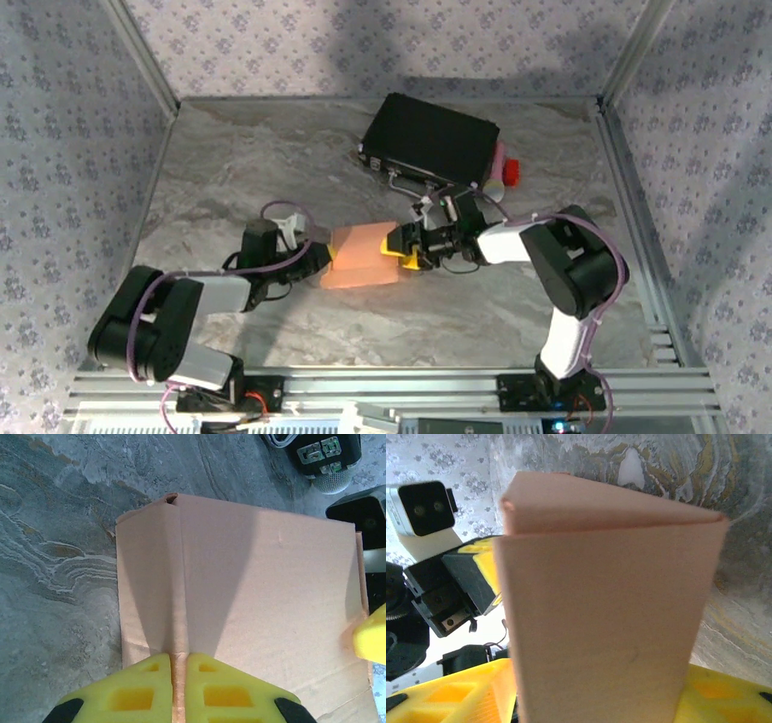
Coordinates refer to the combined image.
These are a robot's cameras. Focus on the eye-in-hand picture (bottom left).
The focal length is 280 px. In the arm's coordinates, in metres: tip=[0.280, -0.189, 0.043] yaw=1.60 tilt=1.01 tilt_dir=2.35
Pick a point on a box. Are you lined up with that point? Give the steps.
Box: pixel (240, 581)
Spot straight below the gripper: (113, 659)
Error right in the image ≈ 0.029 m
Error up in the image ≈ 0.031 m
Image right, in the arm's axes = (cos(yaw), sin(yaw)) = (cos(1.60), sin(1.60)) = (-0.029, 1.000)
Image up, in the arm's axes = (-sin(yaw), cos(yaw)) = (-1.000, -0.029)
Move = error right × image right + error up × image up = 0.029 × (-0.029, 1.000) + 0.031 × (-1.000, -0.029) = (-0.032, 0.028) m
Target = tip + move = (0.280, -0.189) + (-0.032, 0.028) = (0.248, -0.161) m
Distance to move = √((-0.032)² + 0.028²) = 0.043 m
Lined up (within 0.02 m)? 0.043 ≥ 0.02, so no
